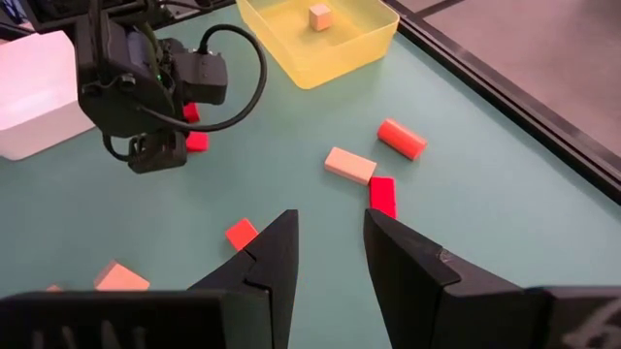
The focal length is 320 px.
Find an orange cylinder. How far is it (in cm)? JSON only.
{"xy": [395, 135], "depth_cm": 41.8}
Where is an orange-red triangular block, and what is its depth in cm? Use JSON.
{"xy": [240, 234], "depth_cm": 35.8}
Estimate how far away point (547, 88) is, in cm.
172.3
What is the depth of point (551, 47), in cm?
190.3
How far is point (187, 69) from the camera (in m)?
0.331
